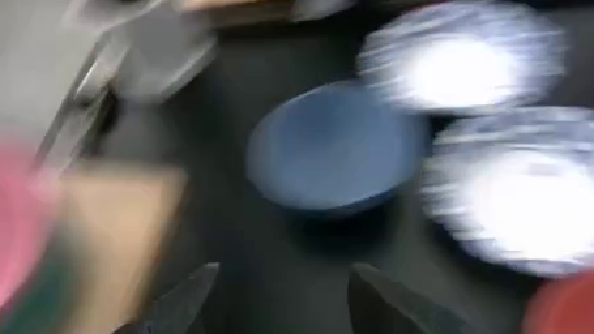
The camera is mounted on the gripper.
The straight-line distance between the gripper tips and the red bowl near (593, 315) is thirty-five centimetres.
